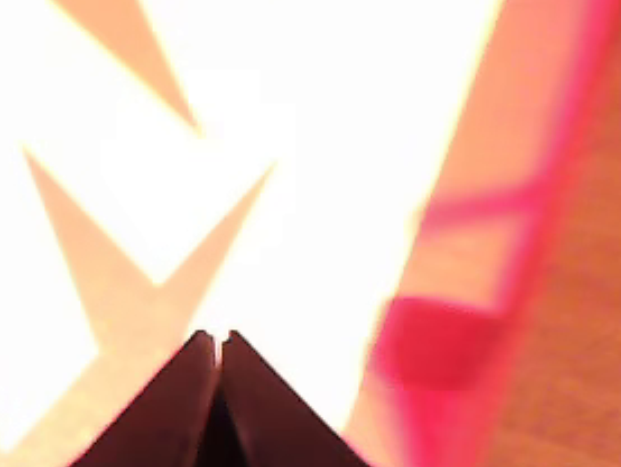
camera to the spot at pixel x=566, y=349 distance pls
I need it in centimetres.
26.9 cm
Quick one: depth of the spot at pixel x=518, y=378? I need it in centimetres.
27.1 cm
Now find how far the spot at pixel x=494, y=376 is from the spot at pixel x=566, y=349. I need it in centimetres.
1.9 cm
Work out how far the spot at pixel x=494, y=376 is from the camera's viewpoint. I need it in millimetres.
271 mm
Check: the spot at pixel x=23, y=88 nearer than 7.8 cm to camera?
nope
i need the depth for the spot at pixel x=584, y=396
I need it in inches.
10.5 in
